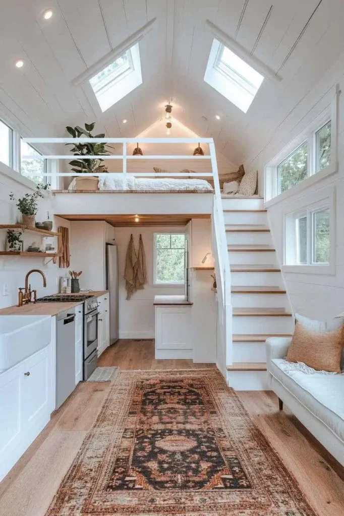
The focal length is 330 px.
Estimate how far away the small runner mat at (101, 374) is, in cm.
401.6
